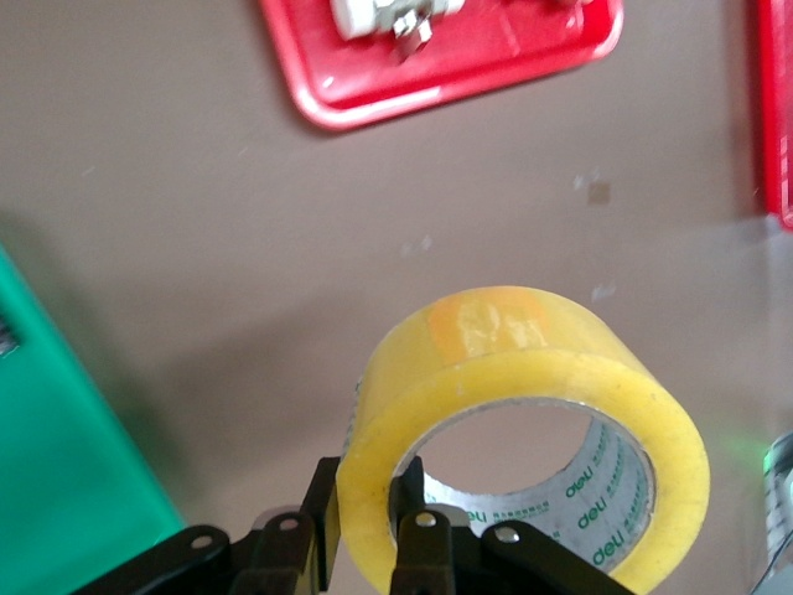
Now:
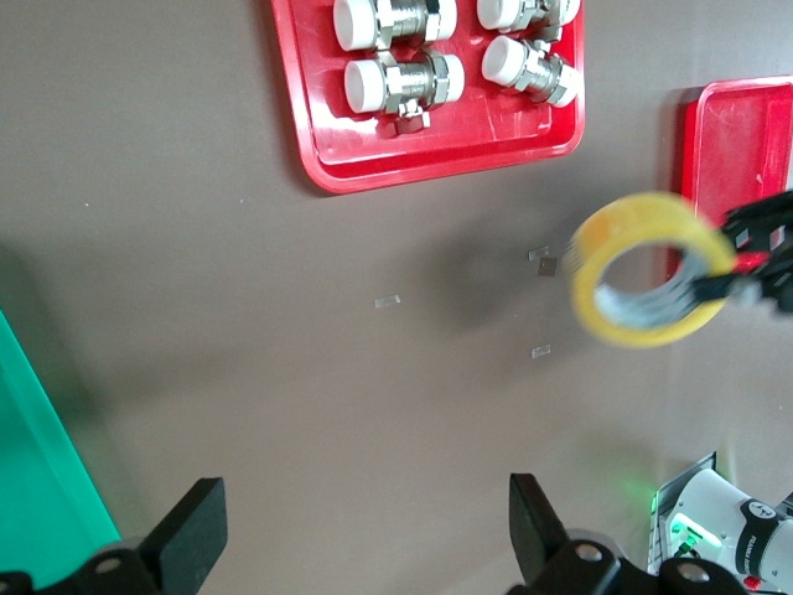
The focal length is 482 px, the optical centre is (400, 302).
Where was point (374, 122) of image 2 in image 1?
[376, 49]
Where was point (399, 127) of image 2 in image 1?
[402, 49]
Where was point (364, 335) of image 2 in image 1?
[395, 285]
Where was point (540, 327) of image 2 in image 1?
[600, 264]
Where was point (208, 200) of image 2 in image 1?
[208, 153]
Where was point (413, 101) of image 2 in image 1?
[410, 13]
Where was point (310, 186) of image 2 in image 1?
[312, 128]
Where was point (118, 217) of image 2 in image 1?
[119, 180]
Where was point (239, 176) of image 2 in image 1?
[236, 124]
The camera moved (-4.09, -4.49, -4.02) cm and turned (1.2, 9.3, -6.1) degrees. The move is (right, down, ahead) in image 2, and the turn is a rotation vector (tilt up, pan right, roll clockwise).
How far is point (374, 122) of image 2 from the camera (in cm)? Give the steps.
Match in image 1: (376, 49)
Lens distortion: small
With the camera's turn undone = (376, 49) rotated by (-1.2, -9.3, 6.1) degrees = (324, 52)
Disparity in y = 52 - 122 = -70 px
Pixels from centre = 52 - 302 = -250 px
Depth = (focal length × move down - pixels from centre × move ahead) / disparity = (482 × (-4.49) - (-250) × (-4.02)) / (-70) = (-2164.18 - 1005) / (-70) = -3169.18 / (-70) = 45.3 cm
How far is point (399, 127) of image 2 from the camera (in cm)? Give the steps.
Match in image 1: (402, 49)
Lens distortion: small
With the camera's turn undone = (402, 49) rotated by (-1.2, -9.3, 6.1) degrees = (350, 57)
Disparity in y = 57 - 127 = -70 px
Pixels from centre = 57 - 302 = -245 px
Depth = (focal length × move down - pixels from centre × move ahead) / disparity = (482 × (-4.49) - (-245) × (-4.02)) / (-70) = (-2164.18 - 984.9) / (-70) = -3149.08 / (-70) = 45.0 cm
